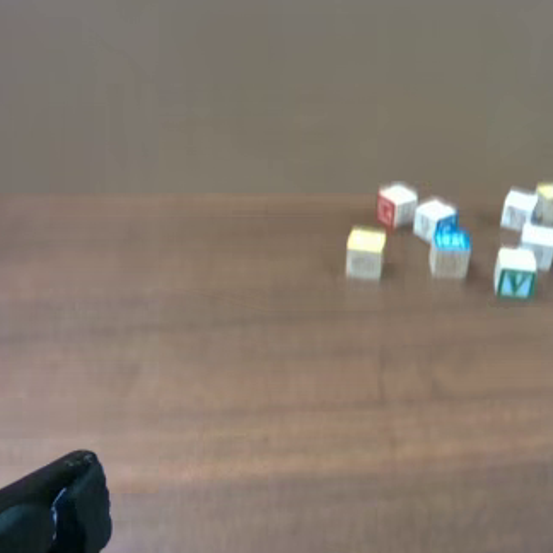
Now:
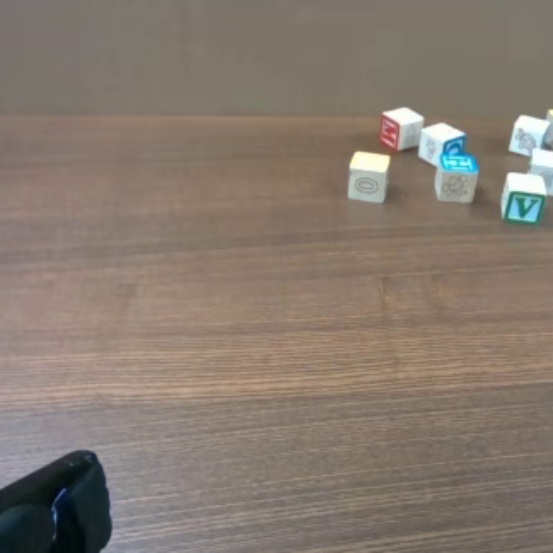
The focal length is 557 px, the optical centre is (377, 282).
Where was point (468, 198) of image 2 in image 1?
[462, 274]
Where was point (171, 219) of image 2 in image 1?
[174, 299]
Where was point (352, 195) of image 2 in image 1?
[349, 272]
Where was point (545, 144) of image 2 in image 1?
[534, 219]
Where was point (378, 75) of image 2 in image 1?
[373, 156]
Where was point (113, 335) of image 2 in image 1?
[116, 418]
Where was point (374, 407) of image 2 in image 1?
[372, 489]
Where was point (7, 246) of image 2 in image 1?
[15, 328]
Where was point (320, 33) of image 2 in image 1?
[318, 118]
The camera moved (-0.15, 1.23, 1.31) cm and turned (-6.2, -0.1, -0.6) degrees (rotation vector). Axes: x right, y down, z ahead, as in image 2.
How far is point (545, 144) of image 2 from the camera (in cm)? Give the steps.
Match in image 1: (534, 219)
Lens distortion: small
Without the rotation = (534, 219) rotated by (6.2, 0.1, 0.6) degrees = (539, 159)
Shift in y = 159 - 144 = 15 px
Pixels from centre = 159 - 282 = -123 px
Depth = (focal length × move down - pixels from centre × move ahead) / shift = (557 × 1.23 - (-123) × 1.31) / 15 = (685.11 - (-161.13)) / 15 = 846.24 / 15 = 56.4 cm
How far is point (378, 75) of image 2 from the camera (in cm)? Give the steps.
Match in image 1: (373, 156)
Lens distortion: small
Without the rotation = (373, 156) rotated by (6.2, 0.1, 0.6) degrees = (376, 91)
Shift in y = 91 - 75 = 16 px
Pixels from centre = 91 - 282 = -191 px
Depth = (focal length × move down - pixels from centre × move ahead) / shift = (557 × 1.23 - (-191) × 1.31) / 16 = (685.11 - (-250.21)) / 16 = 935.32 / 16 = 58.5 cm
